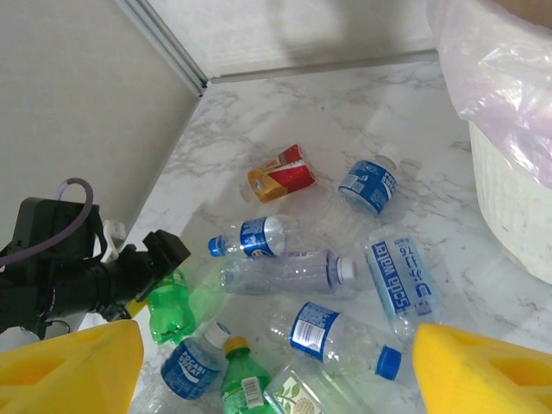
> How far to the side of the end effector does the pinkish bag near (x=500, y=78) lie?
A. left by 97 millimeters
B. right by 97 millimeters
B.
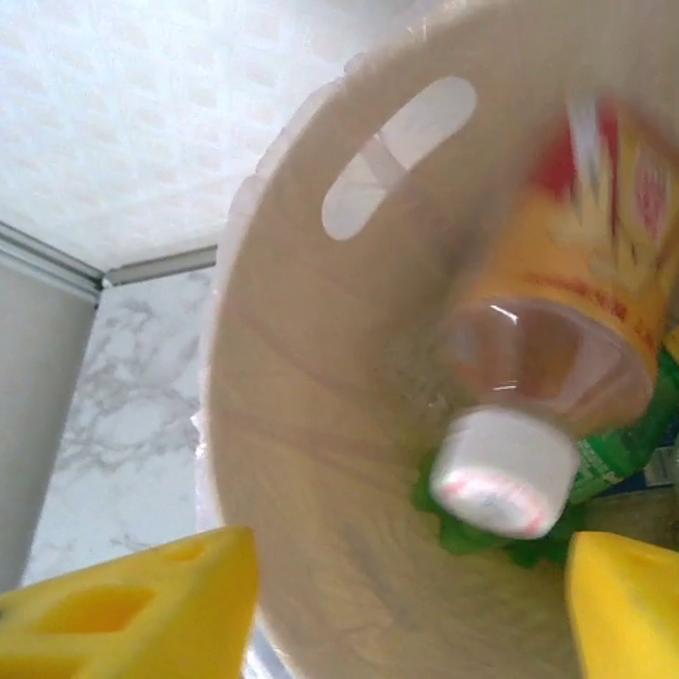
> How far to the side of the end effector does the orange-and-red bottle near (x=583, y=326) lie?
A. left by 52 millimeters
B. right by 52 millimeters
B.
